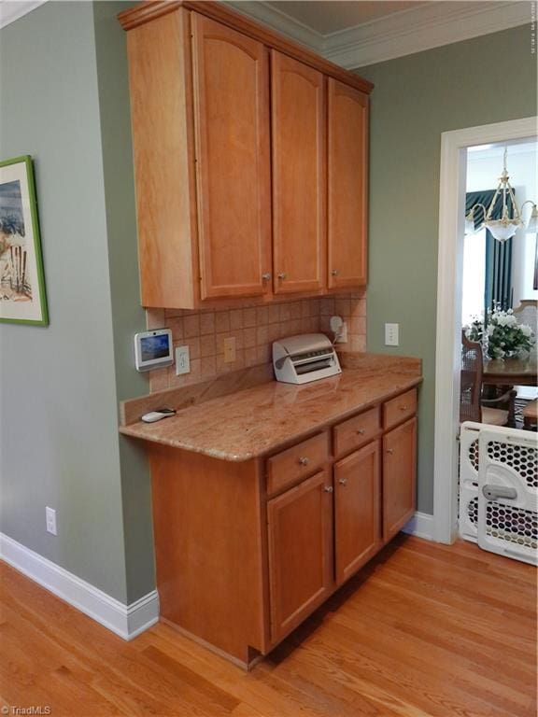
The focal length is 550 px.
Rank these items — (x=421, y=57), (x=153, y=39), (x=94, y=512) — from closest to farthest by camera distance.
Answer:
(x=153, y=39) < (x=94, y=512) < (x=421, y=57)

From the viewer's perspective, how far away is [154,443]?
7.22ft

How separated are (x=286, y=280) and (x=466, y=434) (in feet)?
4.36

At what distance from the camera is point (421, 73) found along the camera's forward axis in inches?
107

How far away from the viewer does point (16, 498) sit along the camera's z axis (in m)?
2.71

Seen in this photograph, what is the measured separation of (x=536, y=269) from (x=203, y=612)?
216 inches

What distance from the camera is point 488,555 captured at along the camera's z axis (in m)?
2.81

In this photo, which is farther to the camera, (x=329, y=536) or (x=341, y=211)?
(x=341, y=211)

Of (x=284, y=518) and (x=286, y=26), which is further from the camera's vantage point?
(x=286, y=26)

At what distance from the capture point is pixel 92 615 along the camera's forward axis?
2.36m

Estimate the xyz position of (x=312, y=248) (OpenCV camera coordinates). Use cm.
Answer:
(20, -52, 257)

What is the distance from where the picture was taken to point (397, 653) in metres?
2.12

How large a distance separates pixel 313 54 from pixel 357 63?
59 centimetres

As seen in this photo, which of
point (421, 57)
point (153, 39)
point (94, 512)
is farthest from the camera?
point (421, 57)

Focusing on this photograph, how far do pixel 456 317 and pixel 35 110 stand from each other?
2.13 m

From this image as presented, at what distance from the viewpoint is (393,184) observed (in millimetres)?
2883

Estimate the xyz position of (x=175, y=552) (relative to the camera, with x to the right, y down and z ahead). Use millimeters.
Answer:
(-380, 785, 2209)

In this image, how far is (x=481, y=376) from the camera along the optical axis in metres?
3.60

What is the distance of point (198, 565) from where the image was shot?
2115 mm

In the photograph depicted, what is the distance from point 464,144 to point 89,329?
1947 mm

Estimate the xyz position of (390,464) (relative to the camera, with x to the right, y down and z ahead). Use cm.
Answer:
(61, 53, 272)

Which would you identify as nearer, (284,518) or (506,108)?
(284,518)

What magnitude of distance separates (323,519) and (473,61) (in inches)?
86.9
